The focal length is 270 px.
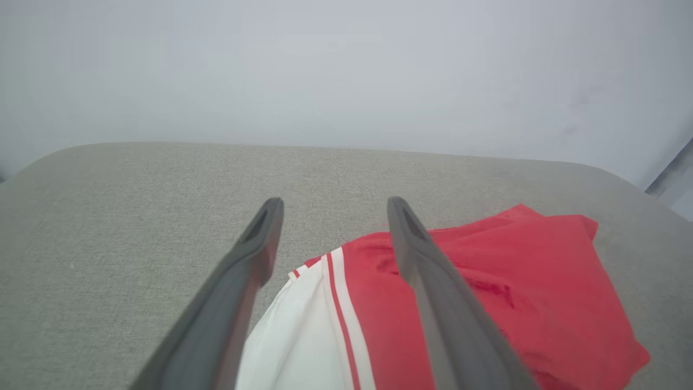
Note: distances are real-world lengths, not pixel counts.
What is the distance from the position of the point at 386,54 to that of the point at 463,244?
0.435 m

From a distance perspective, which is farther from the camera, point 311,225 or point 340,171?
point 340,171

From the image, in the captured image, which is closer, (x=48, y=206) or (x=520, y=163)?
(x=48, y=206)

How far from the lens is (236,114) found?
0.575 meters

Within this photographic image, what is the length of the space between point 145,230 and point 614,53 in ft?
3.214

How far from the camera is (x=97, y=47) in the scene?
0.471 metres

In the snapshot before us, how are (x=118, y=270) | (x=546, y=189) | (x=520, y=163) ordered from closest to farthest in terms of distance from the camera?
(x=118, y=270)
(x=546, y=189)
(x=520, y=163)

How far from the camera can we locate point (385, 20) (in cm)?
50.6

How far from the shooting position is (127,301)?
0.203 m

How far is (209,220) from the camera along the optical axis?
0.924ft

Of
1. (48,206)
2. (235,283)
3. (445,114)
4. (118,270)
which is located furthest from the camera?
(445,114)

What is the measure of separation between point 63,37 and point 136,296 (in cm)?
56.2

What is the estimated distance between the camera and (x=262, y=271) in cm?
7.8

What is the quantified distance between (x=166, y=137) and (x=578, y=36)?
3.127ft

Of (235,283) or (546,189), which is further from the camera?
(546,189)

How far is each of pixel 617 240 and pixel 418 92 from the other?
43.4 cm

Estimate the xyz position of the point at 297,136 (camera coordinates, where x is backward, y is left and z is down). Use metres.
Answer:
(-0.623, 0.110, -0.119)

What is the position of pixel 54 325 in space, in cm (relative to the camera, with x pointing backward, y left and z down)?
(-18.2, 21.6, 10.4)

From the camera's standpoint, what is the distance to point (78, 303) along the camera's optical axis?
0.198 m

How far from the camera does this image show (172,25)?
18.45 inches

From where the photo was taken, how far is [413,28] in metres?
0.520

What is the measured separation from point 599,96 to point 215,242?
0.928m

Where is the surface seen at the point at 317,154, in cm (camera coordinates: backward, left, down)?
(-44.5, 4.5, -5.5)
